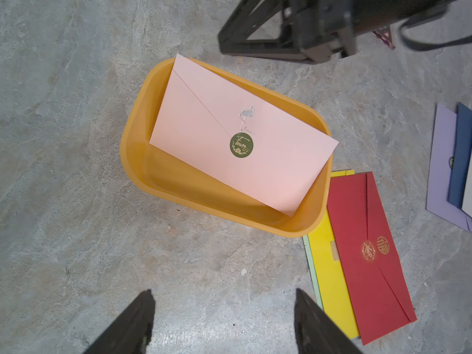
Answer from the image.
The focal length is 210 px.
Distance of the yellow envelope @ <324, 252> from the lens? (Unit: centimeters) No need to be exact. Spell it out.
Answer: thirty centimetres
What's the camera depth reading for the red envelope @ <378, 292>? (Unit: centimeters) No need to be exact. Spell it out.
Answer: thirty-one centimetres
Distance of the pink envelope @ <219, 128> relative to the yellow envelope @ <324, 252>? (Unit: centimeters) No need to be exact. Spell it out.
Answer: twenty-two centimetres
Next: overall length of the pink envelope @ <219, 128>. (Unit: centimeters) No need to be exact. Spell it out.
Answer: twenty-two centimetres
